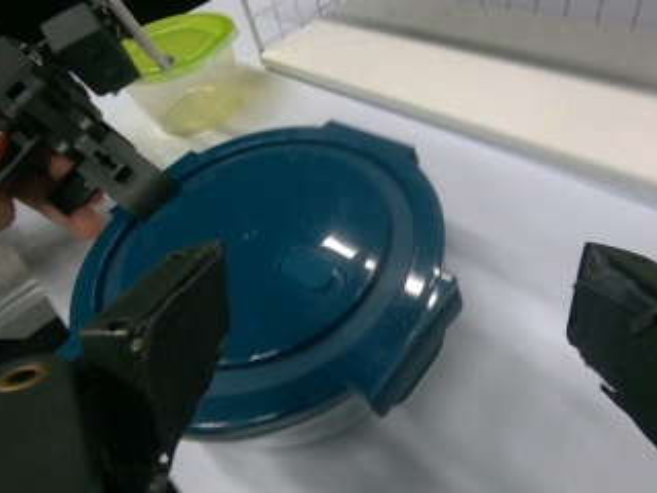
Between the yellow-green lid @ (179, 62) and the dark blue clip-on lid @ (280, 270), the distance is 0.233 meters.
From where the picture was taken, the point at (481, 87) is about 0.305 meters away.
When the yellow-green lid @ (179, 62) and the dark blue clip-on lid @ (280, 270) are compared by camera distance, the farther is the yellow-green lid.
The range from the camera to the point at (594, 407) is 0.169 meters.
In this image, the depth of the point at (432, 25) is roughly 0.381 meters.
